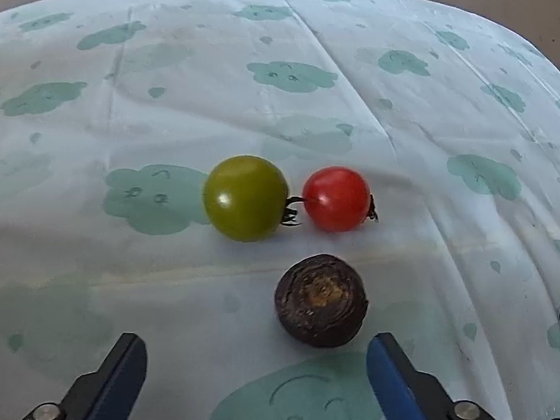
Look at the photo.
Pulling a blind down over this picture from the top, which disappears first: the red tomato at x=336, y=197 or the dark wrinkled round fruit at x=321, y=299?

the red tomato

Which side of the red tomato at x=336, y=197, right or left in the camera view, faces away from the green tomato at x=245, y=197?

right

When shrinking the frame from the left edge only, which survives the crop longest, the red tomato at x=336, y=197 or the green tomato at x=245, y=197?

the red tomato

